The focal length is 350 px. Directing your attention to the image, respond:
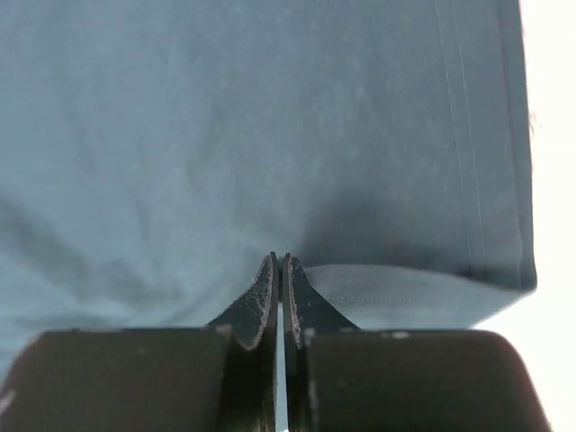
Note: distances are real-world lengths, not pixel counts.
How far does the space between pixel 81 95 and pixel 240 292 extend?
0.140m

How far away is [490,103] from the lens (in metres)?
0.148

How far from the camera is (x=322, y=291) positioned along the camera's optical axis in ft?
0.604

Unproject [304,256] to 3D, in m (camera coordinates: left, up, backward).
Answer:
(-0.010, -0.020, -0.184)

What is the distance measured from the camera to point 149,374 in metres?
0.031

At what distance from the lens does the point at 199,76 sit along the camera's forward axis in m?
0.174

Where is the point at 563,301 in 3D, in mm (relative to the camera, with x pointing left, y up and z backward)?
(-129, -39, -161)

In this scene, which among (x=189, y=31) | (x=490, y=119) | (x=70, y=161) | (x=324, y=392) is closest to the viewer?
(x=324, y=392)

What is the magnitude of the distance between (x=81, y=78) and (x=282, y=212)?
0.430 feet

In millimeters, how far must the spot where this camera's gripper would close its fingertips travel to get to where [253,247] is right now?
45

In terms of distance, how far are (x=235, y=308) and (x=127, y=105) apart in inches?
5.71

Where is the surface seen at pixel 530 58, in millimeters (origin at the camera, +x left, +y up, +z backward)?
(-100, 65, -142)

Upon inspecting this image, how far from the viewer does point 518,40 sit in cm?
14.2

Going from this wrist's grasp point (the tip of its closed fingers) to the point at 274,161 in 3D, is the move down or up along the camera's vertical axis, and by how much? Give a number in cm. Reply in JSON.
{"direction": "up", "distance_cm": 4.8}

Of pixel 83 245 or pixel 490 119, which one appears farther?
pixel 83 245

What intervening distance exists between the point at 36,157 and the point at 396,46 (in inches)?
8.17

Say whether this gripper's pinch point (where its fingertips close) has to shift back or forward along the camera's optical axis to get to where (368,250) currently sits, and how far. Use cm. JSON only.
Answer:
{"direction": "forward", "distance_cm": 2.5}

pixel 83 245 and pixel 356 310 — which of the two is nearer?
pixel 356 310

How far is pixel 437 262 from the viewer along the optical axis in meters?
0.167

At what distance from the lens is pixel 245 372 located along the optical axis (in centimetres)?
4.6

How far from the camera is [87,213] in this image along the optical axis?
207 mm

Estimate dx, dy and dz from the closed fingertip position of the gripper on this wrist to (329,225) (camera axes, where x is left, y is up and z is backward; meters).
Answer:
(-0.024, 0.016, -0.027)

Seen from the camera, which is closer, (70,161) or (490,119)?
(490,119)

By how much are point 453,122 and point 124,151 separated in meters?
0.167

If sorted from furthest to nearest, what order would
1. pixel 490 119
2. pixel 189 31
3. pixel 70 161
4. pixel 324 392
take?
pixel 70 161 → pixel 189 31 → pixel 490 119 → pixel 324 392

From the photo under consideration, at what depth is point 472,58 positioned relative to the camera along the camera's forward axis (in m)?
0.146

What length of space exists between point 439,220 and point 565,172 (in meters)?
0.055
